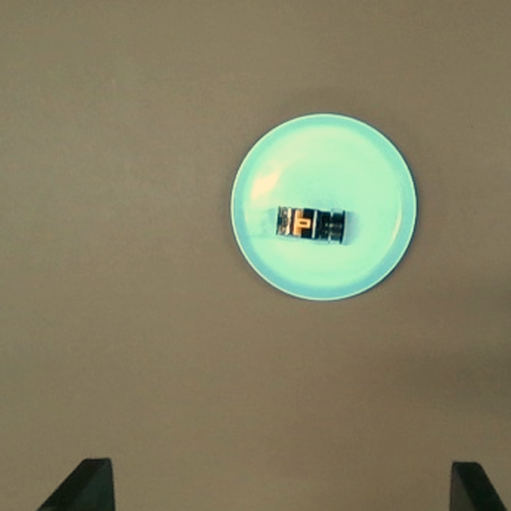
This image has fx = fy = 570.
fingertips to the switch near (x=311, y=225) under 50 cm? yes
